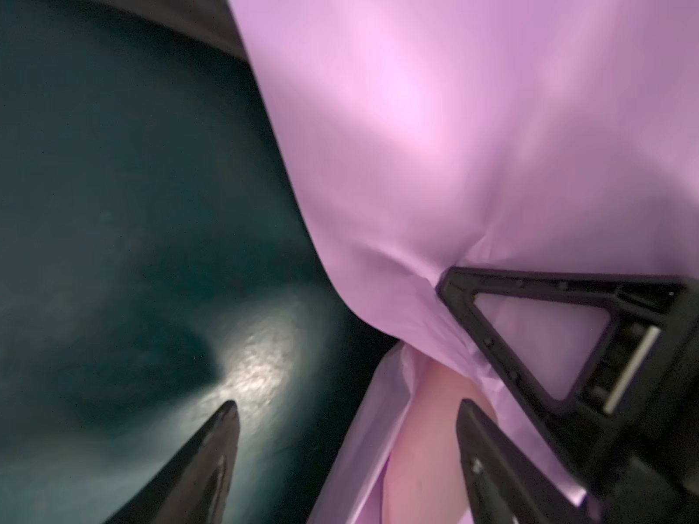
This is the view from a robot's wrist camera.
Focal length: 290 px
Along the optical axis, the spot at pixel (319, 445) is offset behind the spot at pixel (127, 77) by 2.2 inches.
Of the spot at pixel (237, 177) and the spot at pixel (244, 498), nearest the camera position is the spot at pixel (237, 177).
The estimated depth of the spot at pixel (33, 282) from the camera is 3.0 inches.
In this image, the depth of the spot at pixel (252, 303) is roughly 4.1 inches.
